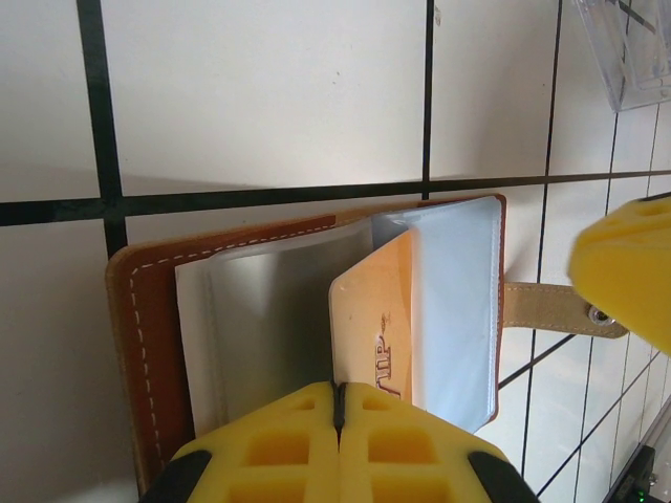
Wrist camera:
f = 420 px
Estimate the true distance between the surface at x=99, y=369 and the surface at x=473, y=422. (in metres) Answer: 0.144 metres
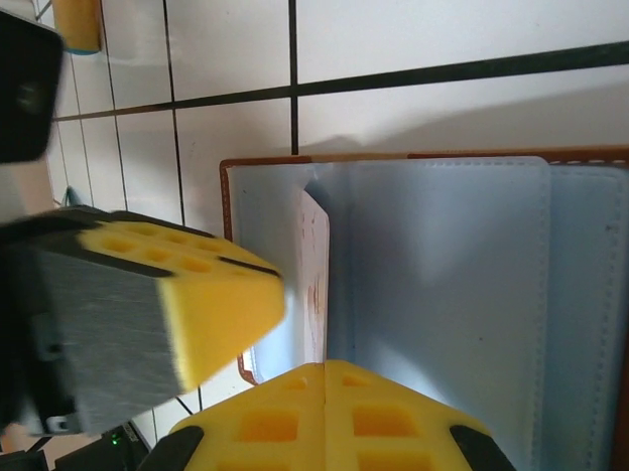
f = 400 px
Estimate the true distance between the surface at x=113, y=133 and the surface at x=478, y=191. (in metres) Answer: 0.280 metres
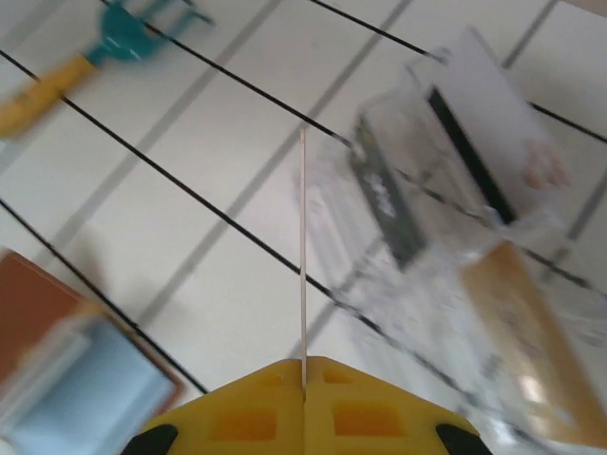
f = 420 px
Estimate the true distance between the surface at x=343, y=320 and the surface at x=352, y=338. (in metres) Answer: 0.013 metres
